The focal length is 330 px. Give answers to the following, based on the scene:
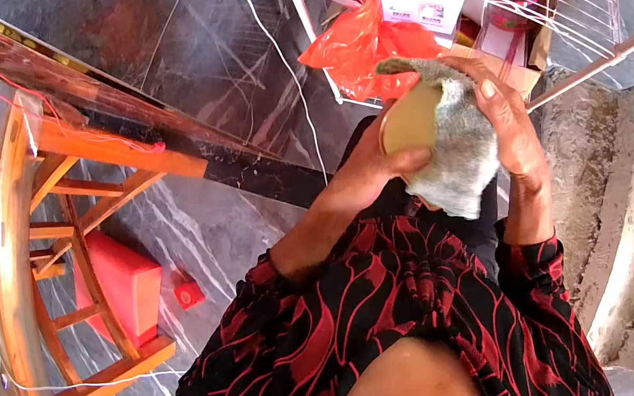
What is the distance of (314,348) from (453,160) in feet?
0.612

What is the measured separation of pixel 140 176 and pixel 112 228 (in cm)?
48.7

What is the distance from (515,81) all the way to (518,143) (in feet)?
1.061

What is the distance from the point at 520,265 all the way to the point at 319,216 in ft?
0.800

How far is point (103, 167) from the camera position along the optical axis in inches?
53.32

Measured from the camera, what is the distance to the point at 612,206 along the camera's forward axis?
0.841m

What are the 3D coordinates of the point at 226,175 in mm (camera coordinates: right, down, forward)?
(-365, -84, 1266)

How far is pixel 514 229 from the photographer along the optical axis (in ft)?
1.045

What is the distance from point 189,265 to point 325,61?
111.8 cm

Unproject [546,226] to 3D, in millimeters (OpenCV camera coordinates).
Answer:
(248, 37, 289)

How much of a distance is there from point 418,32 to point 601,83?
113.5cm

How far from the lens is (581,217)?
36.66 inches

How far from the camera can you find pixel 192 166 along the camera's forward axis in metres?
1.161

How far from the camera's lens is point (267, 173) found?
1.596m

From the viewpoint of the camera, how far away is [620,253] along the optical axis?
77.0cm

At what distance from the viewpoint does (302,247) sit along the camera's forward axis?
36.8 cm

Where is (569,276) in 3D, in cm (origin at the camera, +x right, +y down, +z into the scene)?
(95.7, 33.3, 95.4)

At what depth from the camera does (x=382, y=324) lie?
25.0 cm
